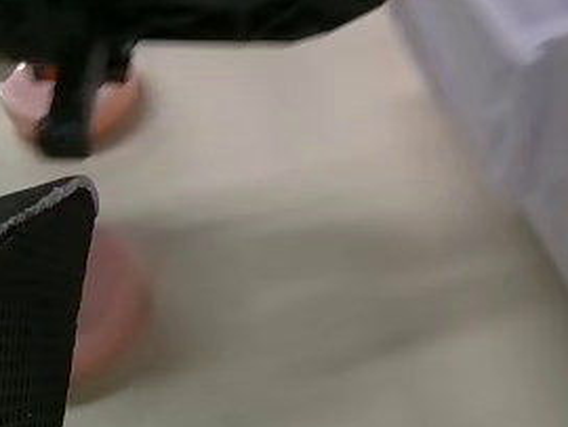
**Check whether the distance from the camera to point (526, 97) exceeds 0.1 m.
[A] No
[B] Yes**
B

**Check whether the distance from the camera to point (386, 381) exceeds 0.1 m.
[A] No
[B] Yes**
B

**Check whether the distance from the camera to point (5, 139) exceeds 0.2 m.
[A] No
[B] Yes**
B

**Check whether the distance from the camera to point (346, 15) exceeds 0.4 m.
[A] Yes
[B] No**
B

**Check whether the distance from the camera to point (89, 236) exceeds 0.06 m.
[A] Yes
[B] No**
A

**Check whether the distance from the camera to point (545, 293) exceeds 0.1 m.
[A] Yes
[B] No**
A

